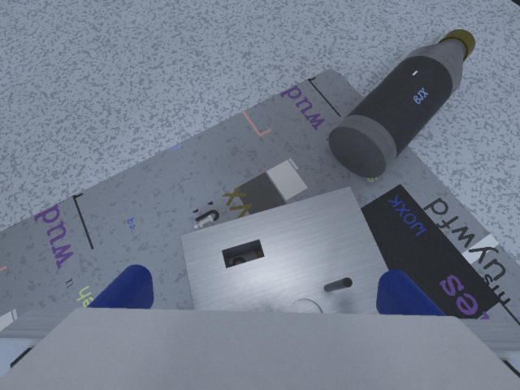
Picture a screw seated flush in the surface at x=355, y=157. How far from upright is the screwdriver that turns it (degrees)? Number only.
90
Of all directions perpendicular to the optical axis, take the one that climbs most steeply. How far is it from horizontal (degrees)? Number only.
22
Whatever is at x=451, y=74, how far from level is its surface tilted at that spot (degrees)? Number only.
37
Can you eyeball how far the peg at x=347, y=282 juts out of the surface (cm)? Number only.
5
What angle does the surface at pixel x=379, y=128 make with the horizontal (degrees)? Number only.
8
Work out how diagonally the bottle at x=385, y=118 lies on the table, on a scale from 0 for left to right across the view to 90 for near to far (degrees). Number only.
46
